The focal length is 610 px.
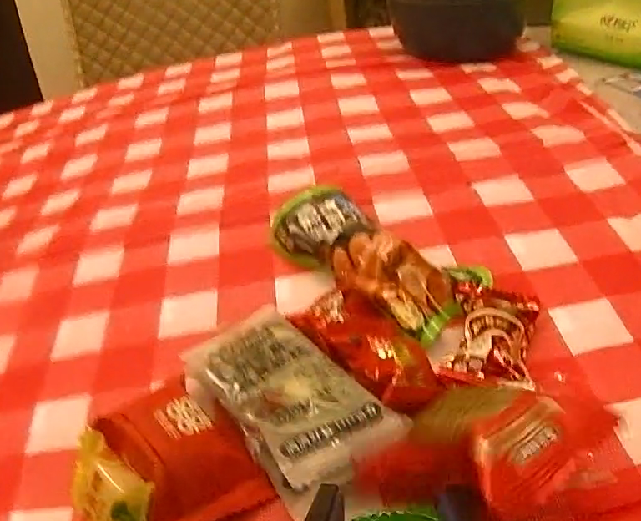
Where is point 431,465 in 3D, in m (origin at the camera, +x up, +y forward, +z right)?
(-0.054, 0.158, 0.029)

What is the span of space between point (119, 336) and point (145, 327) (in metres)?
0.013

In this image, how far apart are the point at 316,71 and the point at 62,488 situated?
1.402ft

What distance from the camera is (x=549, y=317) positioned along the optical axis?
243mm

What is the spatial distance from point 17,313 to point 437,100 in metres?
0.324

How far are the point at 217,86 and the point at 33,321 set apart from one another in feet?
1.075

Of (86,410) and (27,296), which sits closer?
(86,410)

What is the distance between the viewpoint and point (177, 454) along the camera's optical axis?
0.189 metres

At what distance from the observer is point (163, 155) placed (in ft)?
1.470

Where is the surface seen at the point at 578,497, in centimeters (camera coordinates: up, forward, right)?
(-7.2, 17.0, 7.9)

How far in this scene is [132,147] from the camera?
47.6 cm

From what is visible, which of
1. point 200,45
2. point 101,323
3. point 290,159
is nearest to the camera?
point 101,323

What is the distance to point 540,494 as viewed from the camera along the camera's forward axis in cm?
14.1

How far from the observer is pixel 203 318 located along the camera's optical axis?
0.918ft

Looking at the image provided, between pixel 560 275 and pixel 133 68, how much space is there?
112.9 cm

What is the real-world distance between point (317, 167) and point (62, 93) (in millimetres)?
1321

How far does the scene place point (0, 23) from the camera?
2800 mm

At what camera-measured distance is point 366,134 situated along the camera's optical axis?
1.372 feet

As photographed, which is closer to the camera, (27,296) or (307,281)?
(307,281)

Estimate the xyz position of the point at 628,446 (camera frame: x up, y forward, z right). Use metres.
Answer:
(-0.060, 0.183, 0.103)

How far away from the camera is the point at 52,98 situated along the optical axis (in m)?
1.466

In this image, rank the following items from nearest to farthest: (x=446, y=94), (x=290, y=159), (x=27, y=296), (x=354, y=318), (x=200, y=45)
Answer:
(x=354, y=318) < (x=27, y=296) < (x=290, y=159) < (x=446, y=94) < (x=200, y=45)

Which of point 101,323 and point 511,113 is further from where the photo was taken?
point 511,113
